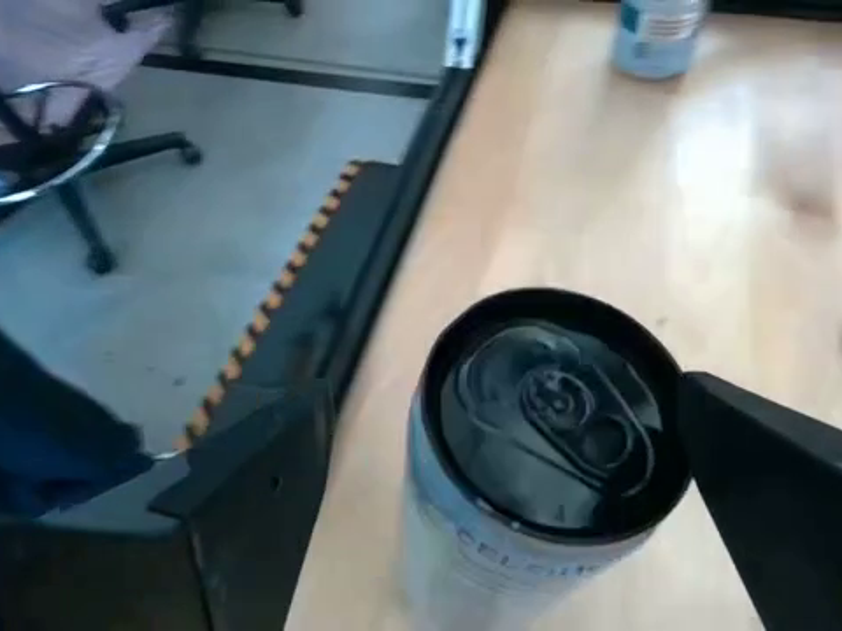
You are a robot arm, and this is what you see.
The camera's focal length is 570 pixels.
my fingertips and the can at 528,510, less than 1.7 inches apart?
yes
